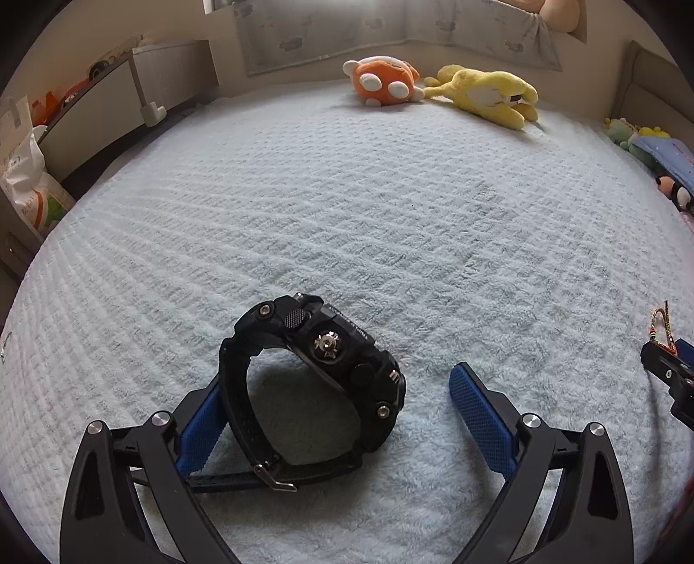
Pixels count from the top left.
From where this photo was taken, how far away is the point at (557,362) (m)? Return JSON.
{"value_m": 0.104}

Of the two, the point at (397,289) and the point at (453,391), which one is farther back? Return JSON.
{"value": "point at (397,289)"}

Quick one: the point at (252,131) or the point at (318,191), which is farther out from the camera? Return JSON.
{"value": "point at (252,131)"}

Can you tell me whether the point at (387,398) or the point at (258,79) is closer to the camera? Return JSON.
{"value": "point at (387,398)"}

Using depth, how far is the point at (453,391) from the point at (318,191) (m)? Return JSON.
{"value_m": 0.173}

